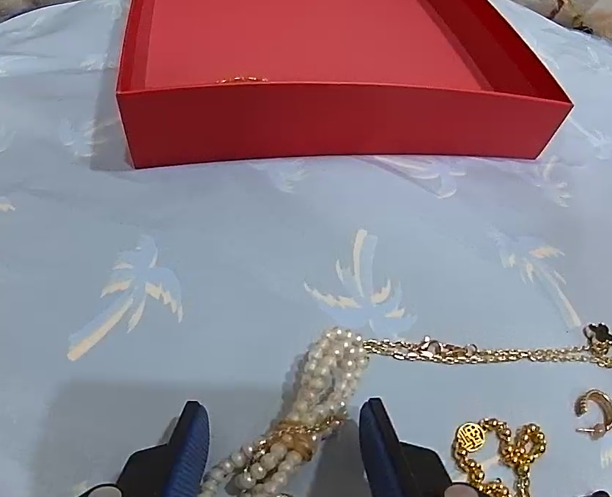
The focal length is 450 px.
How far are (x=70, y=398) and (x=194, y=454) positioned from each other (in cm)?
5.1

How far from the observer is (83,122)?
0.232m

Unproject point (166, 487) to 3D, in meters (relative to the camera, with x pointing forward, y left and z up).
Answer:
(0.079, 0.028, -0.048)

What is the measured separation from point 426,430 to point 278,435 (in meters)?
0.046

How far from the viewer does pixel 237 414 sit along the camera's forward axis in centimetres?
12.6

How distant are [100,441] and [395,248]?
13.3cm

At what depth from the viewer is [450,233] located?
0.195m

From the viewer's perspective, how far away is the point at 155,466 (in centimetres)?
8.7

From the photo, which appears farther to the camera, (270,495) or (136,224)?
(136,224)

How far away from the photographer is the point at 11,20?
323 millimetres

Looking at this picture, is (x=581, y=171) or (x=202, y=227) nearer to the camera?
(x=202, y=227)

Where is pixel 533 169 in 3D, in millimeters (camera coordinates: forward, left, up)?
(246, -137, 50)

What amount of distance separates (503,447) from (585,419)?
0.040m

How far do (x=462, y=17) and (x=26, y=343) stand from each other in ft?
1.177

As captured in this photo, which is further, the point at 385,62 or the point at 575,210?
the point at 385,62

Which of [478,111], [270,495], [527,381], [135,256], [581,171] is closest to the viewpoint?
[270,495]

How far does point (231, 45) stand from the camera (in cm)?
27.7

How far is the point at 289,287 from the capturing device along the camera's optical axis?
0.538ft

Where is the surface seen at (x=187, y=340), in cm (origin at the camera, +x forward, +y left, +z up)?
(14.3, 3.9, -3.0)

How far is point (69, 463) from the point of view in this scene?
107 millimetres

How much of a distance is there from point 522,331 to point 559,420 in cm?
3.9

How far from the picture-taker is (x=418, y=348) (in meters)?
0.150

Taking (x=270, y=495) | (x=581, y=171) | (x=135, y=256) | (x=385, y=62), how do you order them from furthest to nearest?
(x=385, y=62), (x=581, y=171), (x=135, y=256), (x=270, y=495)
